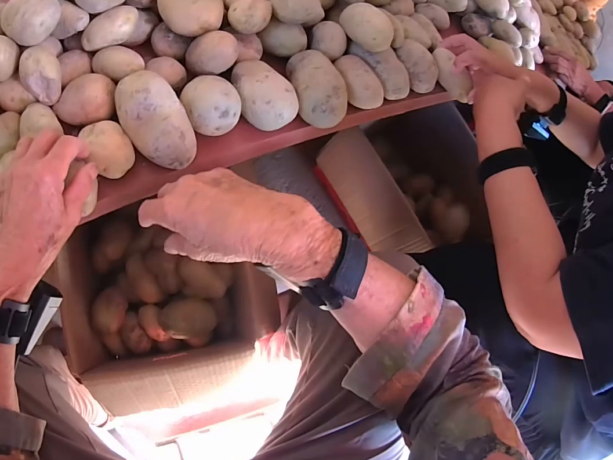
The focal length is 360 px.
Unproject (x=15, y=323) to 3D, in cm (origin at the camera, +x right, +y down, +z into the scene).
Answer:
(-21.4, 7.0, 19.3)

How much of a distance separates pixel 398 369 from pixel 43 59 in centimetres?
42.9

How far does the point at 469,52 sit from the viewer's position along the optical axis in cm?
43.5

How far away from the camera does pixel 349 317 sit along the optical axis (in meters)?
0.264

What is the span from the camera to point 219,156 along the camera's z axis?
36.2 centimetres

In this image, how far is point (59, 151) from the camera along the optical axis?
0.737 feet

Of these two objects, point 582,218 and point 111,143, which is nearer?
point 111,143

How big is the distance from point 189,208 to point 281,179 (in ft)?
1.951

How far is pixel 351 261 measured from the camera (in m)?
0.249

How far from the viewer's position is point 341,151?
660 mm

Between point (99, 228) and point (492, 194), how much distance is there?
57.4cm

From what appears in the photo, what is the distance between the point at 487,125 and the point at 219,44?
0.302m

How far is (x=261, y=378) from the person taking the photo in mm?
667

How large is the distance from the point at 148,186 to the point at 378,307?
0.255 meters

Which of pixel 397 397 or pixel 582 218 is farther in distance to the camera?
pixel 582 218

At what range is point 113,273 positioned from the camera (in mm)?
562

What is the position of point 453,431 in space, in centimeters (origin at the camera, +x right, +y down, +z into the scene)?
(11.5, 14.5, 21.8)

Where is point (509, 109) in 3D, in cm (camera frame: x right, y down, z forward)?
(24.1, -13.8, 35.0)

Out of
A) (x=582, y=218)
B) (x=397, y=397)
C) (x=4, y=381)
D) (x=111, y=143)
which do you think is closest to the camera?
(x=4, y=381)

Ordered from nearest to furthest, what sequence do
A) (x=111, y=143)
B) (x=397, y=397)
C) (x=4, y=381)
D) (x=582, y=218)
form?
1. (x=4, y=381)
2. (x=397, y=397)
3. (x=111, y=143)
4. (x=582, y=218)

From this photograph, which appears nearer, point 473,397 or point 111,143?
point 473,397

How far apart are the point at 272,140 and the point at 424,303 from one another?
0.235m

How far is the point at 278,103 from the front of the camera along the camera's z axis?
1.128 ft
